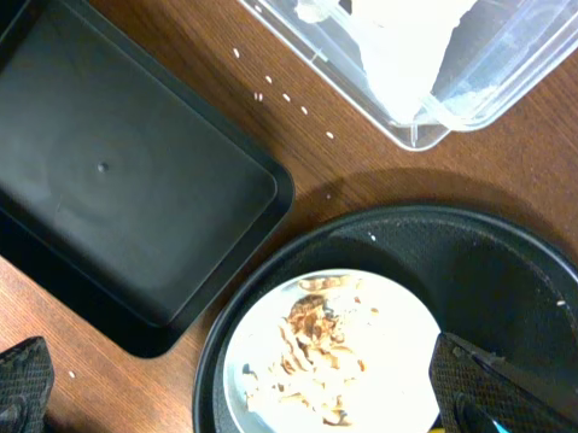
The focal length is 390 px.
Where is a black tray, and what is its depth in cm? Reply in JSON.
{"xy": [48, 136], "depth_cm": 32.3}
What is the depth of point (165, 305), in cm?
34.2
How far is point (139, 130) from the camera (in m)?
0.321
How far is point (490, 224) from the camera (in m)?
0.318
